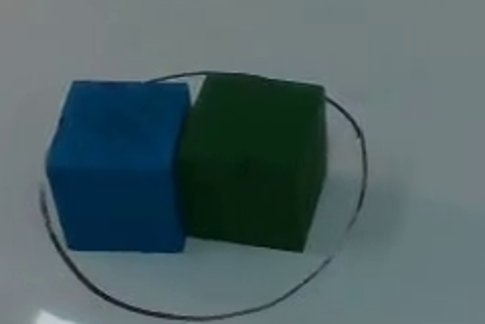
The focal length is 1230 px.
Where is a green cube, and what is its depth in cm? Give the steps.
Position in the image: (251, 150)
Edges: (241, 244), (263, 79)
Apparent size = √((263 − 241)² + (244 − 79)²) = 166 px
True size ≈ 6.6 cm
Depth = focal length × true size / apparent size = 1230 × 6.6 / 166 = 48.9 cm
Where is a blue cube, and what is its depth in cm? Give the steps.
Position in the image: (112, 154)
Edges: (114, 249), (119, 83)
Apparent size = √((119 − 114)² + (249 − 83)²) = 166 px
True size ≈ 6.6 cm
Depth = focal length × true size / apparent size = 1230 × 6.6 / 166 = 48.9 cm
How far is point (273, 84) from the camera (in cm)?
48.9
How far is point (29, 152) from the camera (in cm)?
54.8
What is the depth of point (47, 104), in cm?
56.9
